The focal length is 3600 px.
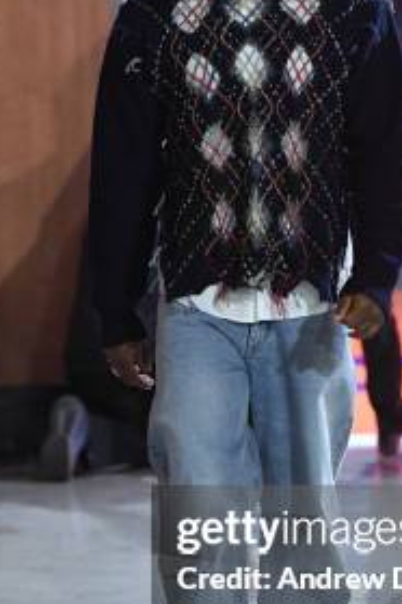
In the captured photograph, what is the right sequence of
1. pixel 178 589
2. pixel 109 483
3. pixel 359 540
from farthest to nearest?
pixel 109 483 > pixel 359 540 > pixel 178 589

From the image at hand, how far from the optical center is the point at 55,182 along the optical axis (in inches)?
485

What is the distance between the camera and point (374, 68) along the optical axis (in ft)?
21.6

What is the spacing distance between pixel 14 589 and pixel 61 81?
335cm

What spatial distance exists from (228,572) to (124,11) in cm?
104

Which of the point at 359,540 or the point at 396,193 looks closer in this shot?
the point at 396,193

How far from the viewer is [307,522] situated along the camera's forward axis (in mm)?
6634

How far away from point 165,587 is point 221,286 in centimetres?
56

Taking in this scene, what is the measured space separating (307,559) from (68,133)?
580cm

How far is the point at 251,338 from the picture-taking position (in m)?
6.57

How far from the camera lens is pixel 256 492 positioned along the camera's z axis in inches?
263

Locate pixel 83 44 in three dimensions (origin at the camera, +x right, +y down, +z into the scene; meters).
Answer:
(-0.40, -0.88, 12.25)

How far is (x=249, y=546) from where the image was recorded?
21.6 ft

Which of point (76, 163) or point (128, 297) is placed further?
point (76, 163)

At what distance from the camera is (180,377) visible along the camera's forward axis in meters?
6.49

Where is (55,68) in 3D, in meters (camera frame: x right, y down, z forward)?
(-0.50, -0.80, 12.27)

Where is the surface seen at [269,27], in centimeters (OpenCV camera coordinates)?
(12, -49, 647)

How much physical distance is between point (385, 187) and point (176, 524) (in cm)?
73

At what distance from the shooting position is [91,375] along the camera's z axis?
11.9 meters

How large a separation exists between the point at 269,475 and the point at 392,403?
5173 millimetres

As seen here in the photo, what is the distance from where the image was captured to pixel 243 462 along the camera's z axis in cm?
663

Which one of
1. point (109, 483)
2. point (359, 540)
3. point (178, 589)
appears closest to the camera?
point (178, 589)

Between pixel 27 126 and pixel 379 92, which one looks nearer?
pixel 379 92
